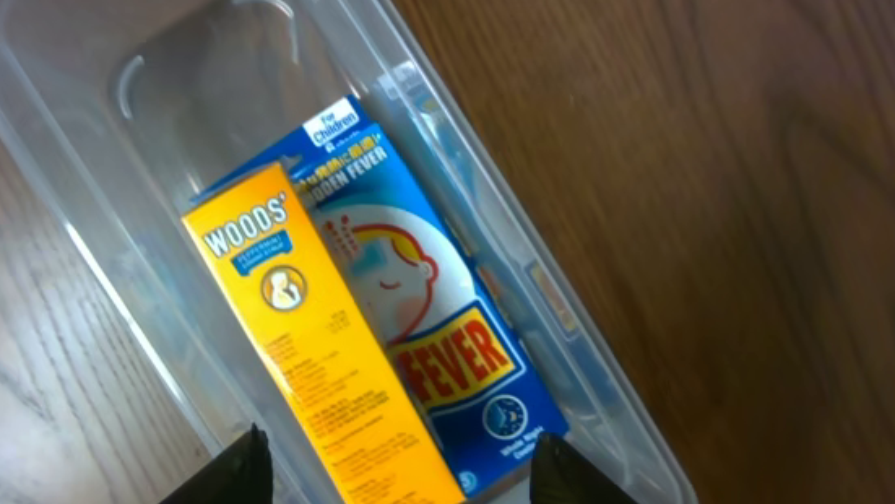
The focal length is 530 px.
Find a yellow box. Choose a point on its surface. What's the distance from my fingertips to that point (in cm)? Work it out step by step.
Where the fingertips would meet: at (400, 474), depth ≈ 9.5 cm
Yellow box: at (252, 231), depth ≈ 18.7 cm
Forward = object depth - fingertip depth = 18.7 - 9.5 = 9.2 cm
Right of the fingertips ≈ -5.3 cm
Down from the fingertips ≈ -5.2 cm
Distance = sqrt(forward^2 + right^2 + down^2) = sqrt(9.2^2 + (-5.3)^2 + (-5.2)^2) = 11.8 cm
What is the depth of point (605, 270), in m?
0.283
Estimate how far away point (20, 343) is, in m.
0.267
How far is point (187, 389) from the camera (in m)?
0.272
